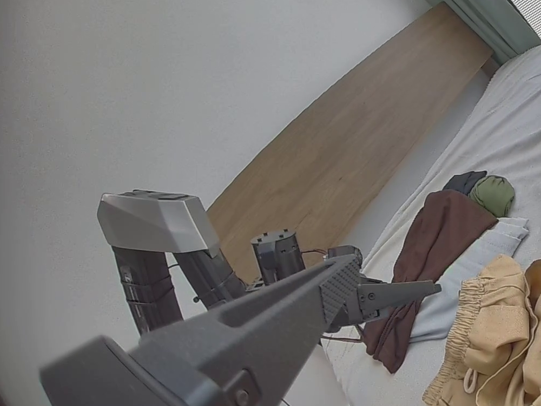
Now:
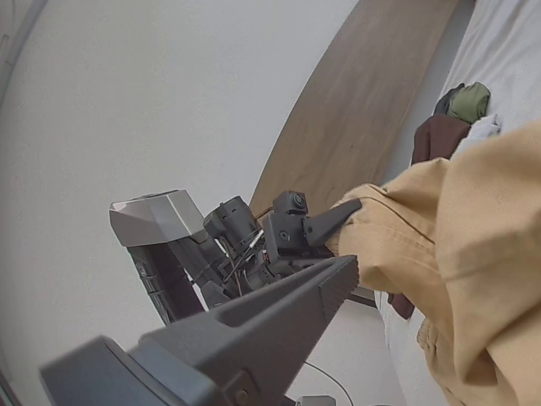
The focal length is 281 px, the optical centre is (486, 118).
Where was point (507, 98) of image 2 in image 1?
[538, 208]
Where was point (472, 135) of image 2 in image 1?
[501, 230]
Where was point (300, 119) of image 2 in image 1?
[298, 133]
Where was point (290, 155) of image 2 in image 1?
[276, 165]
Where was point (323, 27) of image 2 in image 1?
[347, 50]
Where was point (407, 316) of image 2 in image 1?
[394, 372]
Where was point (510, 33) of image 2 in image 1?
out of view
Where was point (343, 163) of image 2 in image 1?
[327, 193]
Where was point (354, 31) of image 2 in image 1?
[377, 67]
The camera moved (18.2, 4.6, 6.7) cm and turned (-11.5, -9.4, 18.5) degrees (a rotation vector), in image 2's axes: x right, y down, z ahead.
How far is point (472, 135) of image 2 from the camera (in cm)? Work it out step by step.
In image 1: (501, 230)
Lens distortion: small
With the camera's turn undone = (501, 230) rotated by (11.5, 9.4, -18.5) degrees = (571, 155)
Parallax in x = 571 - 472 = 99 px
Pixels from centre = 571 - 486 = 85 px
Depth = (focal length · move right - pixels from centre · move ahead) / parallax = (281 · 18.2 - 85 · 6.7) / 99 = (5114.2 - 569.5) / 99 = 4544.7 / 99 = 45.9 cm
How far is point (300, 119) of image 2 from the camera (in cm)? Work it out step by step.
In image 1: (298, 133)
Lens distortion: too large to triangulate
Depth by eye ≈ 87.6 cm
